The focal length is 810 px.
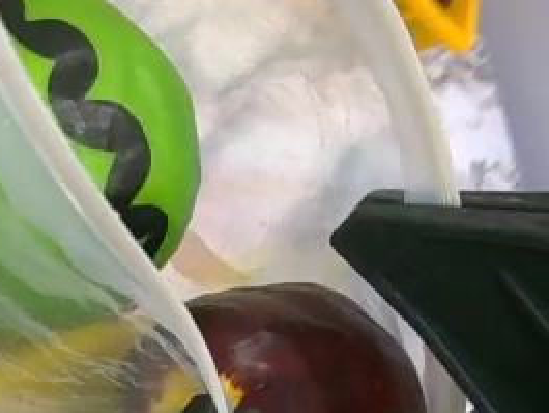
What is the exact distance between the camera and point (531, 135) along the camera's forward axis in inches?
34.34

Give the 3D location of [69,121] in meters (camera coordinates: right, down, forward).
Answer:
(-0.037, -0.015, 0.150)

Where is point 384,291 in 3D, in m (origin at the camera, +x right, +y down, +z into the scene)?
(0.024, 0.019, 0.180)

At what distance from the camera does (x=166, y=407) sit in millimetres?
155

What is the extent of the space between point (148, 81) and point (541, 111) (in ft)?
2.503

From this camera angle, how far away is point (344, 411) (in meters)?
0.165

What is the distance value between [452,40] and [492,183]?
7.13 inches

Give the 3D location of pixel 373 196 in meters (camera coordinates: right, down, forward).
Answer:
(0.022, -0.002, 0.182)

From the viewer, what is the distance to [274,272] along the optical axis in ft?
0.647

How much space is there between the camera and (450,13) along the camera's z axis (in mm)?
703

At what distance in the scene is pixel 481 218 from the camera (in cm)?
16.8

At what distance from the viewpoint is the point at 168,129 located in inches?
6.51

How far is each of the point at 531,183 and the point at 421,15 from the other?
11.73 inches

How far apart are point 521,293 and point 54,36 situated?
103 mm

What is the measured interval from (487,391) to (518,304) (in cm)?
2.2

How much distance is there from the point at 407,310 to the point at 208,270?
5.0 cm

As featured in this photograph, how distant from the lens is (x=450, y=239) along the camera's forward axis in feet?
0.556

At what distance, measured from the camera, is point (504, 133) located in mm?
851
